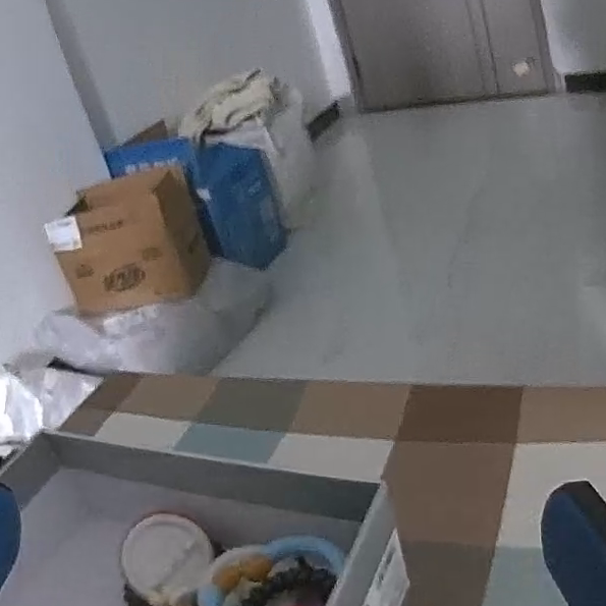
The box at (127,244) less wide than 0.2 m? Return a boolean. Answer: false
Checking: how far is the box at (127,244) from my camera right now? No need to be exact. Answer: It's about 46 in away.
